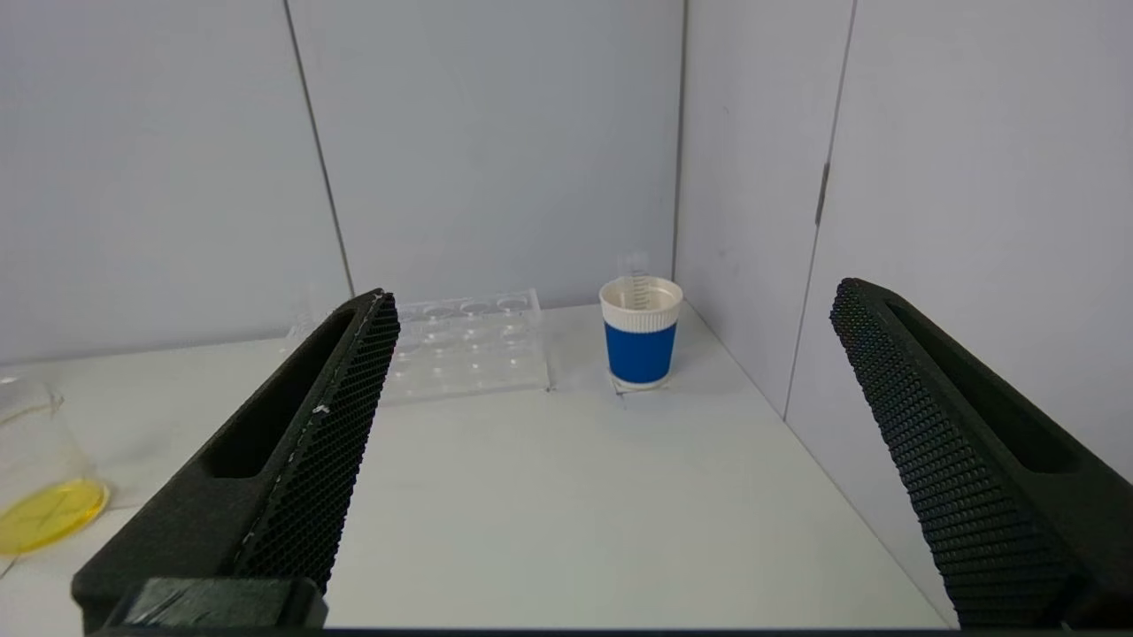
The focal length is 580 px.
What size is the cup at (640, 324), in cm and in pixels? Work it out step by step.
Physical size ~ 10.9 cm
Edges: (640, 277), (640, 389)
Size in pixels = 389 - 277 = 112 px
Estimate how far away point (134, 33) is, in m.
0.532
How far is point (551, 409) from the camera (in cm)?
53.4
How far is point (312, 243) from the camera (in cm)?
64.7
